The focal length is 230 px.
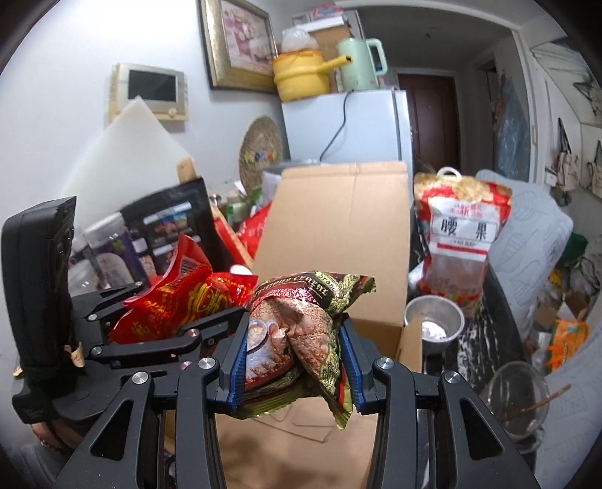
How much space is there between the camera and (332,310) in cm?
11.0

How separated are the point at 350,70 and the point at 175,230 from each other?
857 millimetres

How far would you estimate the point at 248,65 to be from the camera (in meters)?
0.62

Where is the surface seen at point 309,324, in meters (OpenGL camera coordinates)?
(0.005, -0.029, -0.094)

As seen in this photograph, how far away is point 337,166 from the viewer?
0.38m

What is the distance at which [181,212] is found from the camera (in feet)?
1.06

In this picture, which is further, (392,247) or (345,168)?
(345,168)

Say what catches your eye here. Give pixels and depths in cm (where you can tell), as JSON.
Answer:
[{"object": "metal cup", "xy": [434, 325], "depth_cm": 32.5}, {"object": "glass bowl", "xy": [517, 398]}, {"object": "cashew bag", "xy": [461, 236], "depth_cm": 28.4}, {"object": "fridge", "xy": [346, 127], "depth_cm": 78.1}, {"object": "cardboard box", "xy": [338, 225], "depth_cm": 33.1}, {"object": "red snack bag", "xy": [180, 301], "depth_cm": 14.4}]

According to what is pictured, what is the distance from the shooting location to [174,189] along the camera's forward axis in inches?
12.46

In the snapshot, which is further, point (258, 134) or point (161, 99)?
point (258, 134)

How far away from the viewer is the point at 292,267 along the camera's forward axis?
33.2 cm

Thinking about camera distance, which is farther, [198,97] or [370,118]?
[370,118]

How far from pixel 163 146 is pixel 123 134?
116 millimetres

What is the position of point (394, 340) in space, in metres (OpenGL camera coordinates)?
(0.127, -0.109, -0.266)

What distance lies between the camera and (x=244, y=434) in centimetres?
23.1

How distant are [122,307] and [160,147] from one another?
45.4cm

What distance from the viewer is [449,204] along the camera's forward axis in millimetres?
291

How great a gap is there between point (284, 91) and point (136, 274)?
2.868 ft
